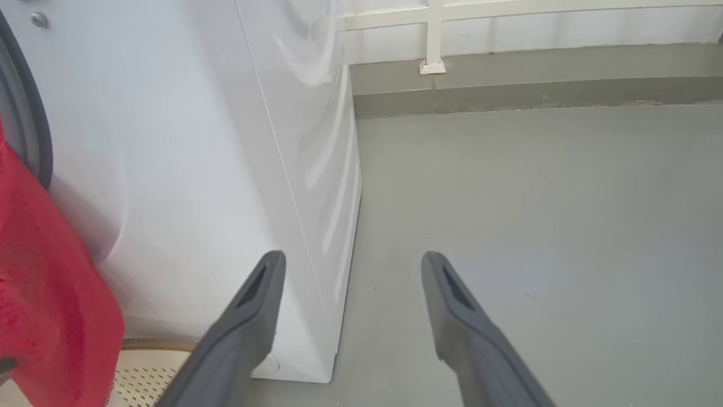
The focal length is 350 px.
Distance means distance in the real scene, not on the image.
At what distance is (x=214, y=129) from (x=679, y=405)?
540 millimetres

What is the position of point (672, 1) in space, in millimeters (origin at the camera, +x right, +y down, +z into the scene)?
(744, -485, 823)

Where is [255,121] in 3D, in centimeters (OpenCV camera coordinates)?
(-6.6, -5.1, 21.1)

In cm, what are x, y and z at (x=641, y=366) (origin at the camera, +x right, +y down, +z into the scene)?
(33.4, 19.5, 41.3)

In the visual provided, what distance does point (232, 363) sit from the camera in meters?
0.064

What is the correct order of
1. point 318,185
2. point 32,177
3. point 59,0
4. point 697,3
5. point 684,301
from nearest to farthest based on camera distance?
point 59,0
point 32,177
point 318,185
point 684,301
point 697,3

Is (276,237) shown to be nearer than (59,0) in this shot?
No

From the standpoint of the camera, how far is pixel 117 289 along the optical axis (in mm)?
306

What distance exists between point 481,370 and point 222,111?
16.8 cm

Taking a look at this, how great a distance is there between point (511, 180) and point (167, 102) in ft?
2.182

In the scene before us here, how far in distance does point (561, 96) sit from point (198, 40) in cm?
93.8

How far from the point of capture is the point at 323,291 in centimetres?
37.1

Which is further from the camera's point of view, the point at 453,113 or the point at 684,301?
the point at 453,113

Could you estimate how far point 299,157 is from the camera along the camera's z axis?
29.7 cm

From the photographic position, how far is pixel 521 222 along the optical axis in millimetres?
614

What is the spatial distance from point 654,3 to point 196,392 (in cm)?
118.4

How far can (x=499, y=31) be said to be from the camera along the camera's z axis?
0.989 metres

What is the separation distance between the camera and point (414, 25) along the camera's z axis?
92.2 cm

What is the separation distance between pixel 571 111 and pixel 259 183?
2.944ft

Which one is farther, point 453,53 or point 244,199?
point 453,53

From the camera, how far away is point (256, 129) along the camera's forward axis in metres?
0.213

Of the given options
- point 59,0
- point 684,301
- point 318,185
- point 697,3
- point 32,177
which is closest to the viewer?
point 59,0

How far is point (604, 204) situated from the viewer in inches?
24.65
